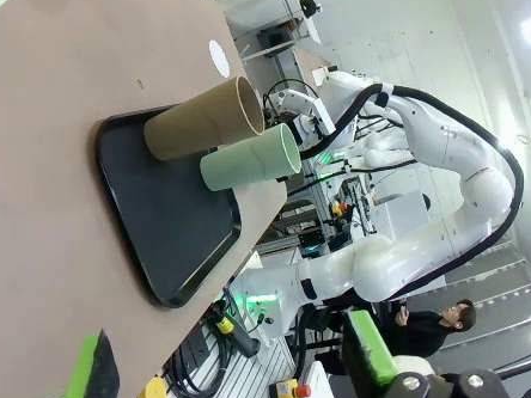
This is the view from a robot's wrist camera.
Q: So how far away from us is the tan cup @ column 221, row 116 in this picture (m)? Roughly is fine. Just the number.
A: 0.55
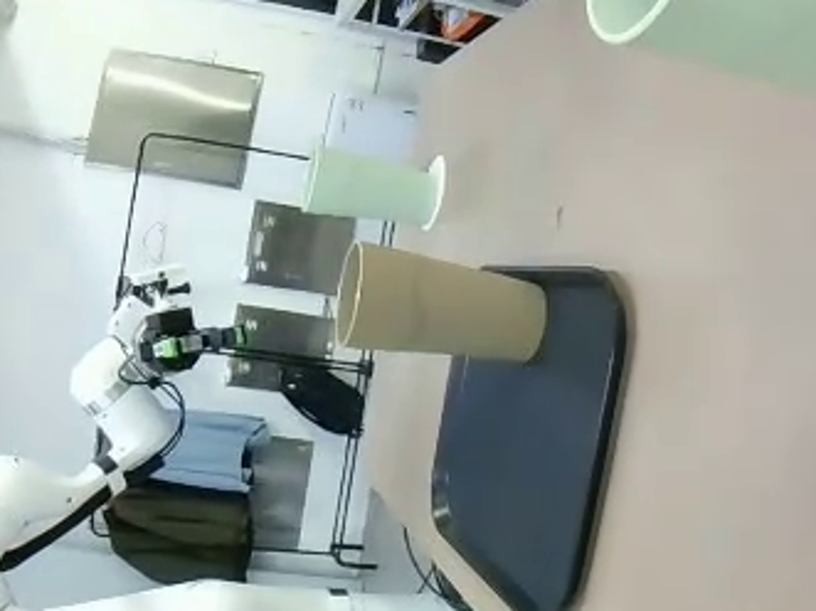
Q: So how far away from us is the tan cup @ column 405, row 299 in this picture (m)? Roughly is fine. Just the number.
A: 0.67
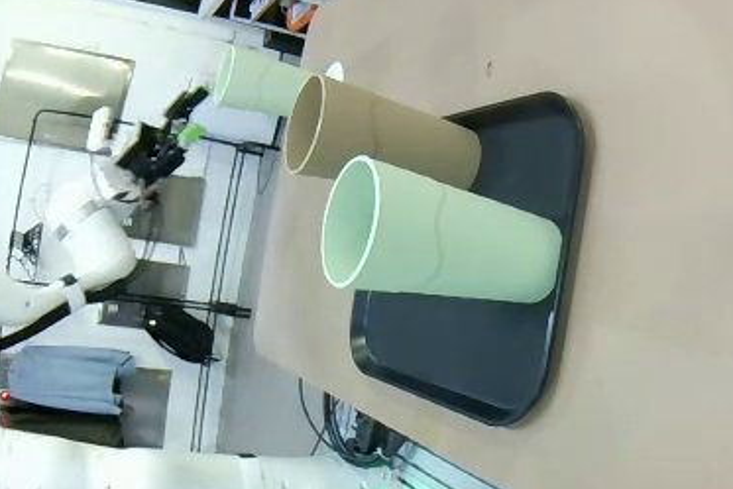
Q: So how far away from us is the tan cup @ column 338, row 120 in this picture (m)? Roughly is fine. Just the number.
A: 0.53
